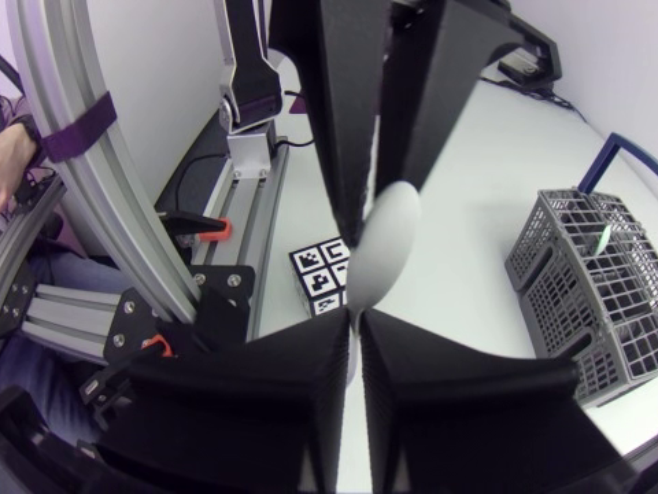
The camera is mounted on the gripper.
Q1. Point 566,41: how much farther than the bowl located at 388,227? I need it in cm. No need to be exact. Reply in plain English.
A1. Roughly 58 centimeters.

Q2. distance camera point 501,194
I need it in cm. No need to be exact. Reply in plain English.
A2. Close to 44 centimeters.

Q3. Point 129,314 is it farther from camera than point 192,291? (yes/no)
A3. yes

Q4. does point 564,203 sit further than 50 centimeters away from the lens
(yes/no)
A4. no

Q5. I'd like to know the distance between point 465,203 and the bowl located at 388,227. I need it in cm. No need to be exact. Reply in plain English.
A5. I get 40 centimeters.

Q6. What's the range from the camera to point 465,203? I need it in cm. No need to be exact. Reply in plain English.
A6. Its depth is about 43 centimeters.

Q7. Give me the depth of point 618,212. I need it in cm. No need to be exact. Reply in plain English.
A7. It's about 24 centimeters away.

